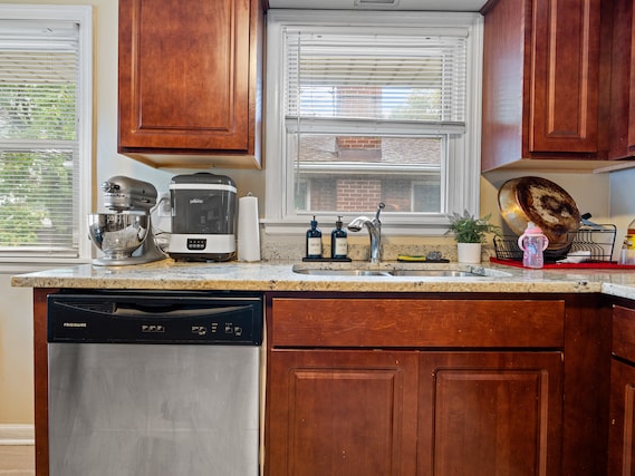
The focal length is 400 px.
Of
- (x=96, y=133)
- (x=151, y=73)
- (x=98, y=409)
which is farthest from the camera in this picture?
(x=96, y=133)

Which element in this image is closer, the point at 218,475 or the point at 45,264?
the point at 218,475

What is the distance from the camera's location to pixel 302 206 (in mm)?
2016

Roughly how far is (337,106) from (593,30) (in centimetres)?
109

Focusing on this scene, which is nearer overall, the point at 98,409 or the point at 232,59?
the point at 98,409

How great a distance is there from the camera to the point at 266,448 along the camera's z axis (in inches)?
49.4

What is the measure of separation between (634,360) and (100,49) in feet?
8.17

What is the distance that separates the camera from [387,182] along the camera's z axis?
2039mm

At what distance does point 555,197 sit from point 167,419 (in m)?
1.86

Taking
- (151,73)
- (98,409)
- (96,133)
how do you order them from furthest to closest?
(96,133) → (151,73) → (98,409)

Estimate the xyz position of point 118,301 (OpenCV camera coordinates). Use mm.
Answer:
(-623, 199, 1222)

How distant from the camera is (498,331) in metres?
1.27

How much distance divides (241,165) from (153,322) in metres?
0.94

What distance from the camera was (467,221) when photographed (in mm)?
1887

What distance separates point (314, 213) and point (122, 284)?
101 cm

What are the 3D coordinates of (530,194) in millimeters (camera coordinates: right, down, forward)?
(979, -200, 1850)

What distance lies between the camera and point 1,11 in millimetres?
1892

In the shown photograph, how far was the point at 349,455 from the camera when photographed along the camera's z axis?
4.11 ft

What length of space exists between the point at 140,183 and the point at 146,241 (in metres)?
0.27

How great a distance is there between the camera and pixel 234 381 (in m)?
1.24

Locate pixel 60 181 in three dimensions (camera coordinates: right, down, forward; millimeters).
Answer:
(-1320, -293, 1994)

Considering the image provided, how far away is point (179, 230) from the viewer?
1.72 metres

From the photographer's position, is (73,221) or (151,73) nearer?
(151,73)
